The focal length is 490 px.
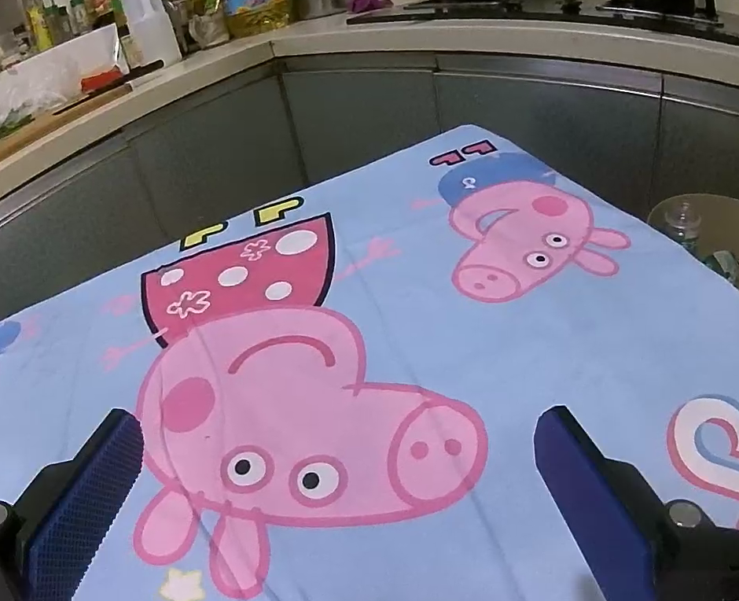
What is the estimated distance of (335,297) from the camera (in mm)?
396

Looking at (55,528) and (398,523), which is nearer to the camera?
(55,528)

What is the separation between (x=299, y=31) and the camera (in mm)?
933

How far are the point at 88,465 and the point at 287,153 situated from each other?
1.04 metres

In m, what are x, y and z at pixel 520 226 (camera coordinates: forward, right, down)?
(0.427, 0.140, -0.067)

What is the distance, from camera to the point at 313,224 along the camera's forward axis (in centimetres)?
48.7

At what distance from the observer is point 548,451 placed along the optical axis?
110 mm

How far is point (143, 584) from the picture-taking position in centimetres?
22.8

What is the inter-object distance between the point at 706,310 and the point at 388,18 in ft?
2.49

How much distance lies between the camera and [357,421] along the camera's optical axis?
30.2 centimetres

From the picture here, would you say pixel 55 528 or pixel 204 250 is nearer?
pixel 55 528

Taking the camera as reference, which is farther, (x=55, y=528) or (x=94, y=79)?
(x=94, y=79)

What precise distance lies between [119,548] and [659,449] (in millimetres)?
339

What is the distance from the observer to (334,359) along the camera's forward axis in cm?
34.4

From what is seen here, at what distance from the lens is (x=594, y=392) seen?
0.29 metres

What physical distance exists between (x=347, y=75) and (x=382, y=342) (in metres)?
0.69

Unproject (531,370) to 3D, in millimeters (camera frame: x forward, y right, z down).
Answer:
(310, 109, 48)

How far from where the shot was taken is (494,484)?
256 millimetres

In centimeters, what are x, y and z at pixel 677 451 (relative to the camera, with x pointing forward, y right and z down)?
(24.3, 19.0, 9.5)

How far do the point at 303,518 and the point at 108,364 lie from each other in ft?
0.77

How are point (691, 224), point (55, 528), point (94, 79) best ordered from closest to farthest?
1. point (55, 528)
2. point (691, 224)
3. point (94, 79)

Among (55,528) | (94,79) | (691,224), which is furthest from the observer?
(94,79)

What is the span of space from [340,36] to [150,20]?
46.8cm
